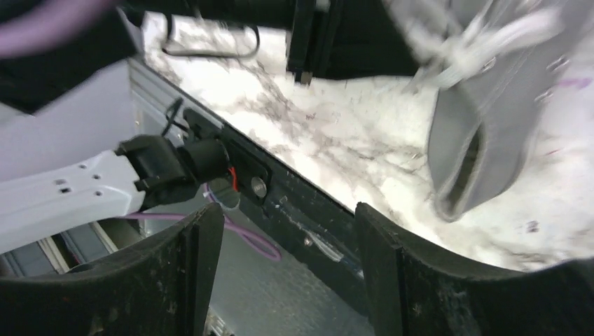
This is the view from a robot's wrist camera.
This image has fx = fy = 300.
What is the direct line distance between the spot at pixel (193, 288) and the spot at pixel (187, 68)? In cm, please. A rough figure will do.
42 cm
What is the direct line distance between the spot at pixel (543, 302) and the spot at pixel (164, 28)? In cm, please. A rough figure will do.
53 cm
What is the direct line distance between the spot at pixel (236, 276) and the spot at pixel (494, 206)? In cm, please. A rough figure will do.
46 cm
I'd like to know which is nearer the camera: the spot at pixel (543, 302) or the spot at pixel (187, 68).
the spot at pixel (543, 302)
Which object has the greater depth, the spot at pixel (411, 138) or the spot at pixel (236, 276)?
the spot at pixel (236, 276)
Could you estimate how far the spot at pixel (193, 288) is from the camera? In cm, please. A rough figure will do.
11 cm
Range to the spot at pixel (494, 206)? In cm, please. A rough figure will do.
24 cm
